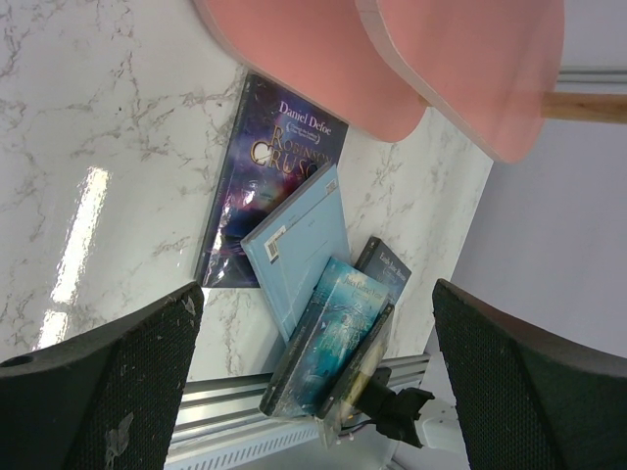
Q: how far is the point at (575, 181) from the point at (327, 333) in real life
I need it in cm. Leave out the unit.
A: 67
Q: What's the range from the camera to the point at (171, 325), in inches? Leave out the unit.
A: 5
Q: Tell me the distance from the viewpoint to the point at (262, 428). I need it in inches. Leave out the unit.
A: 22
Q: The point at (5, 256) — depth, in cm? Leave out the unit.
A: 28
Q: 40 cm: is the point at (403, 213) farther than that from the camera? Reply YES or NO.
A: YES
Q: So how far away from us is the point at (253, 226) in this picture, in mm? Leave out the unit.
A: 413
